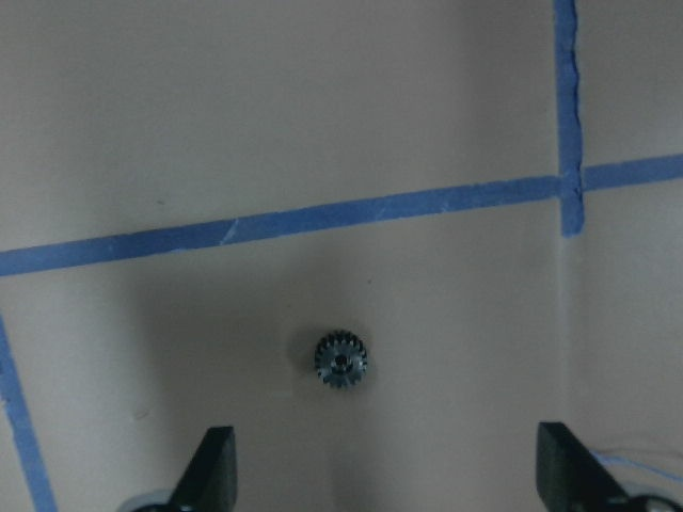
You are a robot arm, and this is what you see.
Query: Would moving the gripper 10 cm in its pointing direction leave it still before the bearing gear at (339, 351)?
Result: No
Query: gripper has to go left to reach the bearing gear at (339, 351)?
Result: Yes
